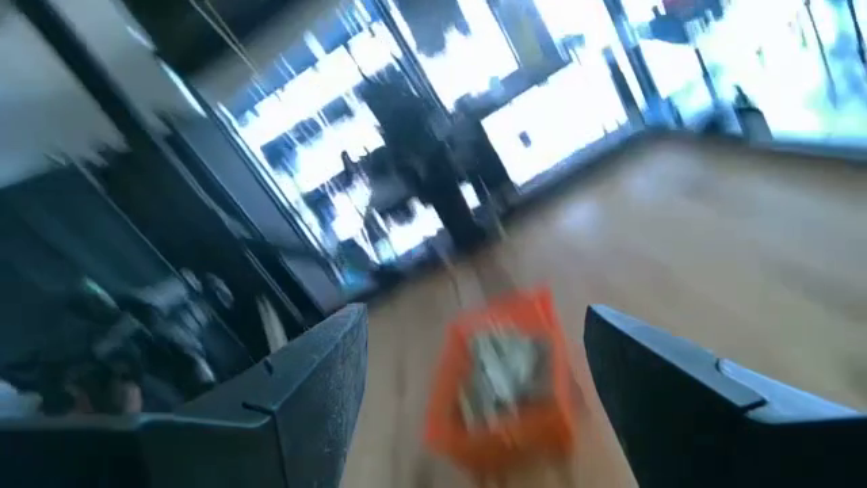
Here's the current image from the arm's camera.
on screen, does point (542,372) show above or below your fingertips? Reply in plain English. In the image, point (542,372) is below the fingertips.
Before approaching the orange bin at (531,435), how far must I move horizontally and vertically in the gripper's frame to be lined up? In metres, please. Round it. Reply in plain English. To center the orange bin at (531,435) on the tool axis, the gripper moves 0.05 metres right and 0.17 metres down.
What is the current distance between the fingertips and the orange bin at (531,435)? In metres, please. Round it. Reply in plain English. Right now, the orange bin at (531,435) is 0.22 metres from the gripper tips.
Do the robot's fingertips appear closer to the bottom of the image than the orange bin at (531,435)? No.
